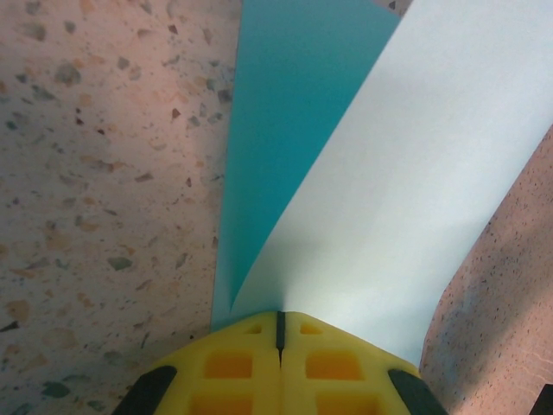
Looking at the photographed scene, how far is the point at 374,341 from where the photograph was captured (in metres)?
0.127

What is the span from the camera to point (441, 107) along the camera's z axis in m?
0.119

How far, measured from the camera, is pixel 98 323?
0.066 metres

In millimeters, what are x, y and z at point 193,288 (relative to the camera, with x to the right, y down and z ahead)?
(-19, 19, 77)

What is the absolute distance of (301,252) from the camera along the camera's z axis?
94 millimetres

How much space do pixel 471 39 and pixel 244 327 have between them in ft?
0.406

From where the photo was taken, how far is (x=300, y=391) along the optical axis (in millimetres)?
57

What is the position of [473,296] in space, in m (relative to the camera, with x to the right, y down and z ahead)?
(0.104, 0.047, 0.176)

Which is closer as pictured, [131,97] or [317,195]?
[131,97]

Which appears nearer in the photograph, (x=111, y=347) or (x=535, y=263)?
(x=111, y=347)

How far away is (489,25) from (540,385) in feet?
1.126

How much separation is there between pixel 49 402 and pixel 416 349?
0.139 metres

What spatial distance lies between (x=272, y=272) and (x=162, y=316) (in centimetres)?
2.9

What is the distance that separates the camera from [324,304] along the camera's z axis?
0.345 feet

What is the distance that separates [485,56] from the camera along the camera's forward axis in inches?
4.99

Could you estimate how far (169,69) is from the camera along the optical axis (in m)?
0.065

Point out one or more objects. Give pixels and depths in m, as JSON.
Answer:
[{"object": "paper", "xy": [415, 172], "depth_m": 0.119}]

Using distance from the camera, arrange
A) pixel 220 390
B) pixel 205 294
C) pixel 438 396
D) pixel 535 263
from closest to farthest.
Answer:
pixel 220 390 → pixel 205 294 → pixel 438 396 → pixel 535 263
